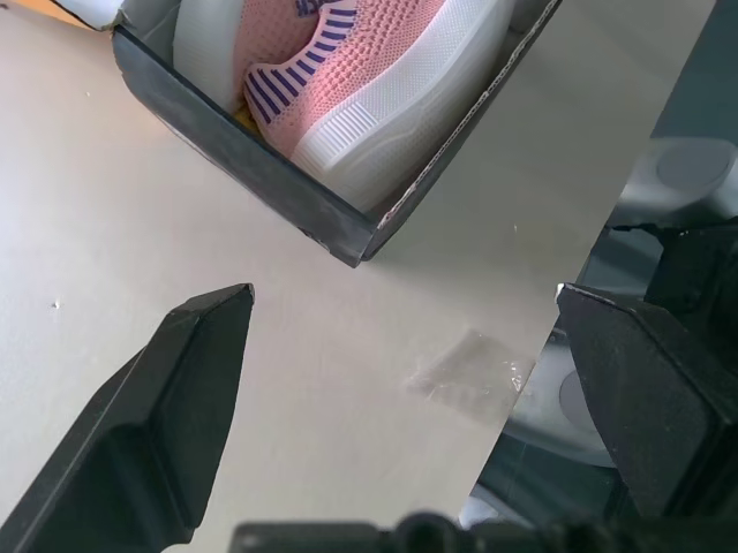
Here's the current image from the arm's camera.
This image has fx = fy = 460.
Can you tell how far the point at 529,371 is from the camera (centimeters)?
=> About 24.6 cm.
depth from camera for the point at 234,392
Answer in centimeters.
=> Approximately 9.2 cm.
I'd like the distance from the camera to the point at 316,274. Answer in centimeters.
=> 24.0 cm from the camera.
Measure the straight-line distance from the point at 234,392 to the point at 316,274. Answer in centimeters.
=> Around 15.0 cm.
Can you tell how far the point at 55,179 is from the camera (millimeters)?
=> It's about 225 mm away.
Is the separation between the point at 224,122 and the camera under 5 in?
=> no
